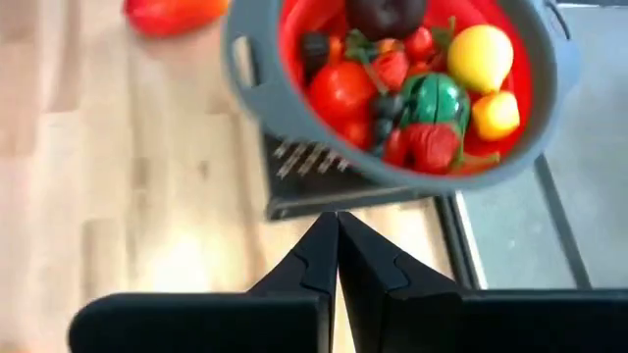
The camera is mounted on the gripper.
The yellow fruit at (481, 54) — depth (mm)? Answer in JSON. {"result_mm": 221}
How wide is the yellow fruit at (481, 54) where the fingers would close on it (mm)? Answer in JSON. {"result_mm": 45}
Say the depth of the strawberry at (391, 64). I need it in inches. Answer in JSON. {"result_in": 8.3}
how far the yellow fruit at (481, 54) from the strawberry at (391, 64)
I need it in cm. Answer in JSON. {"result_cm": 6.8}
